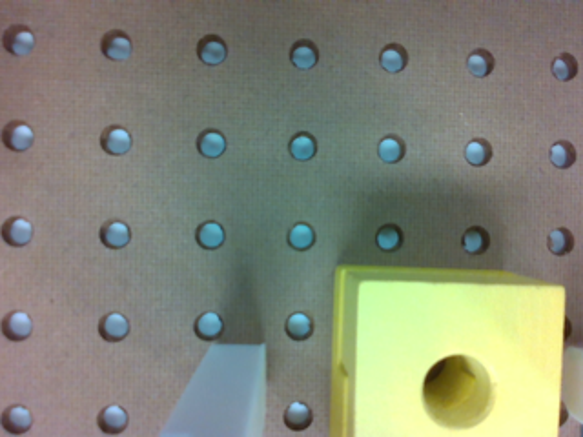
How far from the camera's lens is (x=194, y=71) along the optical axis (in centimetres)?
15.4

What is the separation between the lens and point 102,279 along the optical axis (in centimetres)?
15.2

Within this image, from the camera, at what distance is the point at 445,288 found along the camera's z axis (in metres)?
0.129

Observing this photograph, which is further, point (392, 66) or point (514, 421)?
point (392, 66)

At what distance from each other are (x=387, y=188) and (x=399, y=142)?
14 mm

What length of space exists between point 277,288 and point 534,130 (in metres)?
0.087

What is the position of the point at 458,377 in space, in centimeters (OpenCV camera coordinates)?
(4.4, 4.3, 14.9)

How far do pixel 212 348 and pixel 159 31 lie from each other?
3.42 inches

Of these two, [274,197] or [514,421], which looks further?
[274,197]

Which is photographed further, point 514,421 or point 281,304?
point 281,304

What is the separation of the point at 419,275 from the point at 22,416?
0.113 meters

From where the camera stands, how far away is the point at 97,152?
0.152 m

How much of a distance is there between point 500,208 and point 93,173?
0.376ft

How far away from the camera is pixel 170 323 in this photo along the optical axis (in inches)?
6.08

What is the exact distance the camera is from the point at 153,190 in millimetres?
153

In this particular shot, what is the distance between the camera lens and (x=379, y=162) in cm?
15.9

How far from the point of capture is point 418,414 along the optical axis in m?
0.130

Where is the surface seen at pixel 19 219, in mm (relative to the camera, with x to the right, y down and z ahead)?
(-73, 1, 151)

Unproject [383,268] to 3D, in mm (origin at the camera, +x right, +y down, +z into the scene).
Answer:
(25, 14, 155)

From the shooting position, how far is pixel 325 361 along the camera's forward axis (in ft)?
0.520

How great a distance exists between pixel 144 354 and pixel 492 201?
107 millimetres
